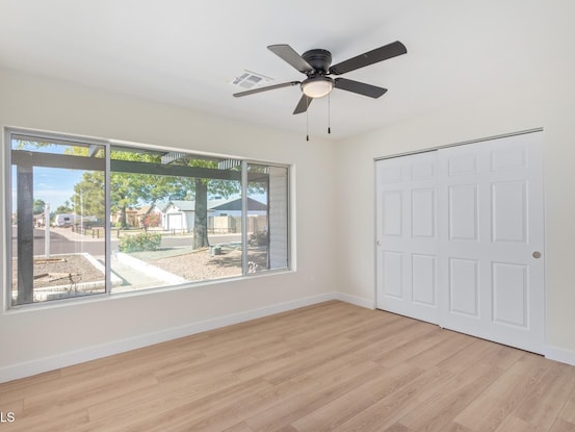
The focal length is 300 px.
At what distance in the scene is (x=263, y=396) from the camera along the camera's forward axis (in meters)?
2.38

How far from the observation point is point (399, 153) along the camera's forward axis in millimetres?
4333

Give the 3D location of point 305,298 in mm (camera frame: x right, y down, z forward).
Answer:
(268, 1306, 4809)

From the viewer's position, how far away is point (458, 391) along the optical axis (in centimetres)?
250

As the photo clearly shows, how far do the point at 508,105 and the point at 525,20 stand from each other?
1392 mm

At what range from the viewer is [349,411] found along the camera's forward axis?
2220 millimetres

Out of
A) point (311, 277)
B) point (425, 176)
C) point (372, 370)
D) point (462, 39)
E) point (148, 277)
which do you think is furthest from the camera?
point (311, 277)

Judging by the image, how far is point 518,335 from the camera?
10.9 feet

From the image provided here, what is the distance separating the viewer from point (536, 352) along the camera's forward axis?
320 centimetres

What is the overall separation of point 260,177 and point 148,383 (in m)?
2.91

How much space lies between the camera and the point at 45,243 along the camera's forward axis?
109 inches

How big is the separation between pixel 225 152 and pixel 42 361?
2.89 meters

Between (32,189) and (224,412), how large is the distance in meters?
2.62

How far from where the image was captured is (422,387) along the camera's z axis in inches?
100

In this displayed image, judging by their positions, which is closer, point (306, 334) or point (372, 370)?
point (372, 370)

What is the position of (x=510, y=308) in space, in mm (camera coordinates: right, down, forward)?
(2401, 1002, 3386)

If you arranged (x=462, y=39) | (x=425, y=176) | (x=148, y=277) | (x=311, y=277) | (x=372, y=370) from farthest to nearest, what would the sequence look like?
(x=311, y=277) → (x=425, y=176) → (x=148, y=277) → (x=372, y=370) → (x=462, y=39)

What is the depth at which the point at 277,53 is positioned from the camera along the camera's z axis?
6.44 ft

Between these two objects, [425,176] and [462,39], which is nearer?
[462,39]

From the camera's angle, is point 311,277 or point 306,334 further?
point 311,277

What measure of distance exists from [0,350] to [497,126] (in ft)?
17.4

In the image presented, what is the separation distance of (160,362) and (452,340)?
10.4 ft

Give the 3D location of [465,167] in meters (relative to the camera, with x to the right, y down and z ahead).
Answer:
(2.13, -0.59, 3.74)
